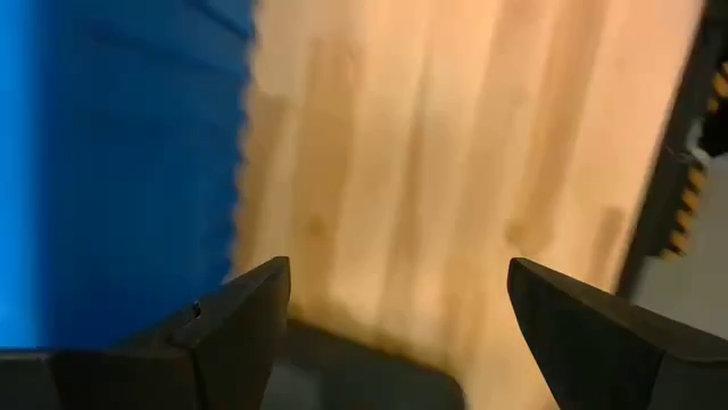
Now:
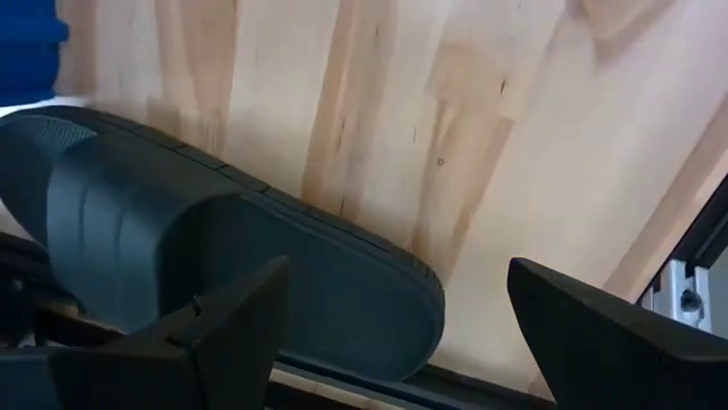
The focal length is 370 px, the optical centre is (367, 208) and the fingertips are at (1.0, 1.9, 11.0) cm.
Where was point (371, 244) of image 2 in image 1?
[417, 365]
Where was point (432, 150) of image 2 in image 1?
[448, 314]
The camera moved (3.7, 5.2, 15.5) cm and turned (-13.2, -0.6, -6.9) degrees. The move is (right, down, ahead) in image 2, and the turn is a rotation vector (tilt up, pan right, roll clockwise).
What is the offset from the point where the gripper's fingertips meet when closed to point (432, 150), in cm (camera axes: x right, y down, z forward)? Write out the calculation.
In image 1: (448, 314)
Lens distortion: small
Without the rotation = (448, 314) rotated by (13.2, 0.6, 6.9) degrees = (441, 235)
Parallax in y = 235 − 150 = 85 px
Pixels from centre = 235 − 208 = 27 px
Depth = (focal length × move down − pixels from centre × move ahead) / parallax = (370 × 5.2 − 27 × 15.5) / 85 = (1924 − 418.5) / 85 = 1505.5 / 85 = 17.7 cm
Right of the camera = (x − centre x) × depth / focal length = (432 − 367) × 17.7 / 370 = 3.1 cm
Down from the camera = (y − centre y) × depth / focal length = (150 − 208) × 17.7 / 370 = -2.8 cm
From the fingertips = (right, down, depth) − fingertips = (3.1, -2.8, 17.7) − (1.0, 1.9, 11.0) = (2.1, -4.7, 6.7) cm
If I closed now, would that point be between the fingertips? no
